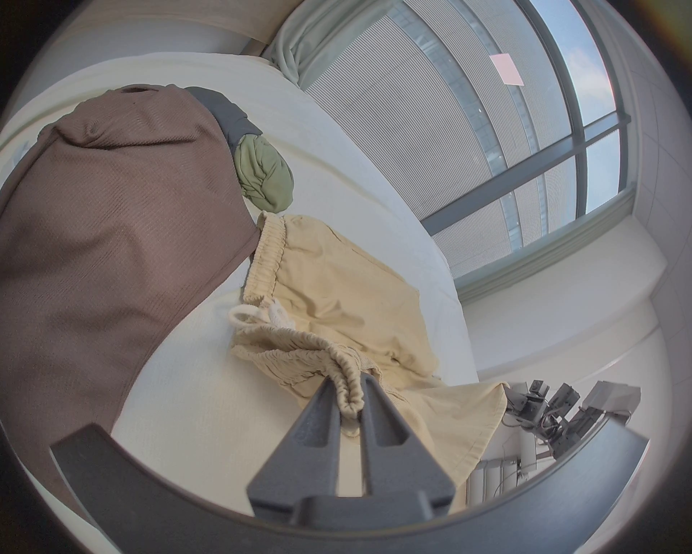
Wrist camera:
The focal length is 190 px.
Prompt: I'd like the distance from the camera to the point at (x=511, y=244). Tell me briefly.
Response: Around 56.1 inches.

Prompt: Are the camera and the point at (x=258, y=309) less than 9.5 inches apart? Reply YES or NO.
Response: YES

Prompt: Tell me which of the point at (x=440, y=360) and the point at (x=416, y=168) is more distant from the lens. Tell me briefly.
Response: The point at (x=416, y=168).

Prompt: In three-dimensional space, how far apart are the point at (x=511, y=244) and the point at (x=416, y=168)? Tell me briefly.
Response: Just about 48.4 inches.

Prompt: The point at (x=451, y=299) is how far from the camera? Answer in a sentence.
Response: It's about 38.4 inches away.

